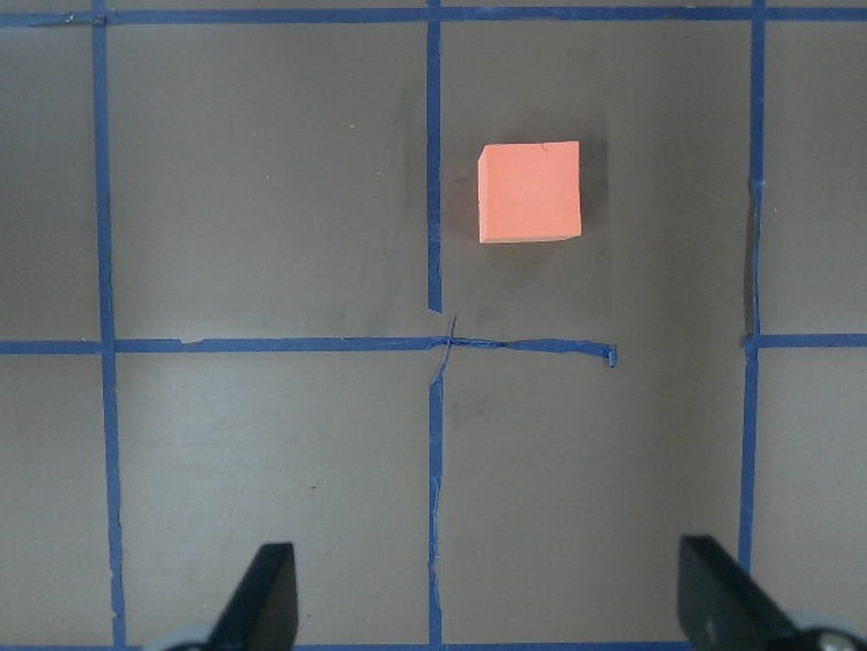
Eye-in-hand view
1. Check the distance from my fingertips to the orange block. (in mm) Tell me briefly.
292mm from the fingertips.
